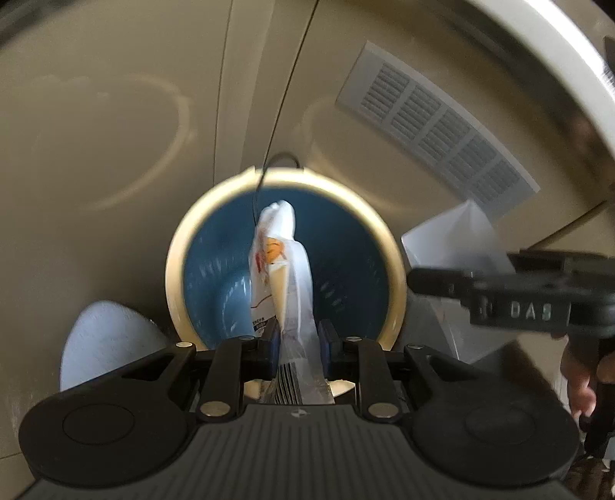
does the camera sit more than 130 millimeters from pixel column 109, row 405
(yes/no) no
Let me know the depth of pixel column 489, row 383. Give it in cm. 6
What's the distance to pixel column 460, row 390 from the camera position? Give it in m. 0.06
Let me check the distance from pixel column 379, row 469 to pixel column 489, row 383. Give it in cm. 4
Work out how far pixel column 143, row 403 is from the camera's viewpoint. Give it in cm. 6
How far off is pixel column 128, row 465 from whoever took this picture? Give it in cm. 4
